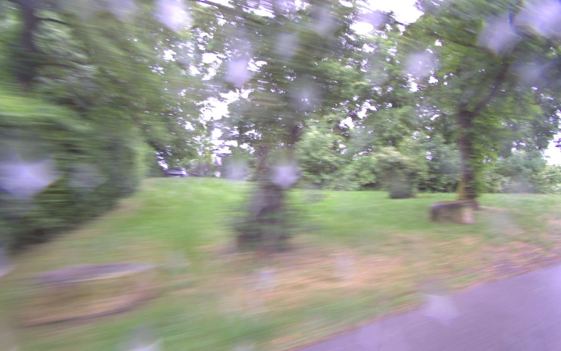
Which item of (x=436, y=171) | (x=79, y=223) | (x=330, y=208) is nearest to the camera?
(x=79, y=223)

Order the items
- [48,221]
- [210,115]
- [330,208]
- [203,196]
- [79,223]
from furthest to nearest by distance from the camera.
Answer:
[203,196] → [330,208] → [79,223] → [48,221] → [210,115]

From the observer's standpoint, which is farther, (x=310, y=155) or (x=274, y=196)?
(x=310, y=155)

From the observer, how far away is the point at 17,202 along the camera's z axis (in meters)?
4.85

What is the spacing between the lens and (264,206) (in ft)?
17.3

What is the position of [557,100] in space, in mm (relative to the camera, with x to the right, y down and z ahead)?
(16747, -4354, 19104)

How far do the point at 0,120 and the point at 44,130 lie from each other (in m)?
1.39

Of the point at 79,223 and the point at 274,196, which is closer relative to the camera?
the point at 274,196

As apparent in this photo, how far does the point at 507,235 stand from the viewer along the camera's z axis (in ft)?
21.6

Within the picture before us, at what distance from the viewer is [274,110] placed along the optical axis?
12.9 feet

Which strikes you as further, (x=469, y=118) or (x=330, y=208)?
(x=469, y=118)

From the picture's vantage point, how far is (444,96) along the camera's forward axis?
9.61 metres

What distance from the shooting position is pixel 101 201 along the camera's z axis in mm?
8936

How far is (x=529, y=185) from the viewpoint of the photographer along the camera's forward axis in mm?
16435

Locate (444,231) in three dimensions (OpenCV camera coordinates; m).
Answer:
(3.30, 1.08, 6.41)

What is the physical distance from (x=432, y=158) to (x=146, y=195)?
43.7ft

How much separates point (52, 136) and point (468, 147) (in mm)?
10870

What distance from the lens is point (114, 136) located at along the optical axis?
10.5 metres

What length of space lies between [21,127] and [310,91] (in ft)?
15.2

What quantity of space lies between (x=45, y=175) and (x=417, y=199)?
9.83 meters

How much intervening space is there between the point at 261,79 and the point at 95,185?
6.79 meters

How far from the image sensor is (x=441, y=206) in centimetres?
759

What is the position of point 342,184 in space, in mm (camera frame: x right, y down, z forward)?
(3292, 452, 16963)
